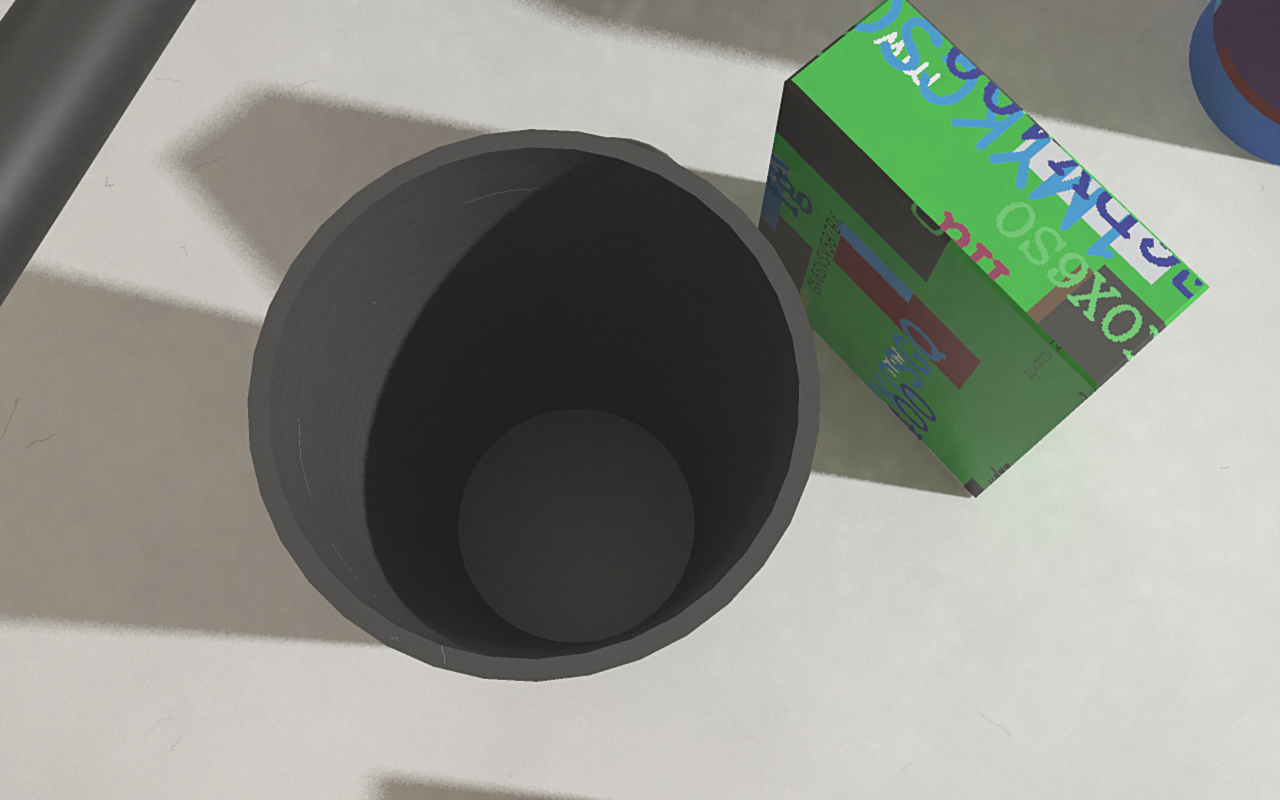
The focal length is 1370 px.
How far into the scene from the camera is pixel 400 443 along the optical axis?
0.833ft

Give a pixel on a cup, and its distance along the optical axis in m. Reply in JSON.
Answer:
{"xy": [534, 405], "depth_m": 0.297}

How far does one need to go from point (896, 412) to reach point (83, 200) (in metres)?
0.195

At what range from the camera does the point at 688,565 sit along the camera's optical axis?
28.9 cm

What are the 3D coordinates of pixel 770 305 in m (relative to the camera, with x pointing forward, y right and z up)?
(0.203, 0.019, 0.014)

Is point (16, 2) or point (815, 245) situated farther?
point (815, 245)

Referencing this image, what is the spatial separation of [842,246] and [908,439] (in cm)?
6.0

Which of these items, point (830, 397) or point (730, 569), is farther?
point (830, 397)

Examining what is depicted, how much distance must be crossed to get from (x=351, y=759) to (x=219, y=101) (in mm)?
158

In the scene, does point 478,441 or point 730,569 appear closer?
point 730,569

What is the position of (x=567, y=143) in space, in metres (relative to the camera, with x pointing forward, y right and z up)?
(0.205, -0.011, 0.038)

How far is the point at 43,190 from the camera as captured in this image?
20.2cm

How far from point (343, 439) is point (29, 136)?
0.215 feet

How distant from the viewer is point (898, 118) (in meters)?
0.229

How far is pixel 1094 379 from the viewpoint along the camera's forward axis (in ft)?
0.710

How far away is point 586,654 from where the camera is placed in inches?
7.28

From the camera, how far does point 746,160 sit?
32.2 cm

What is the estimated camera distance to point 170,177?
1.061 ft
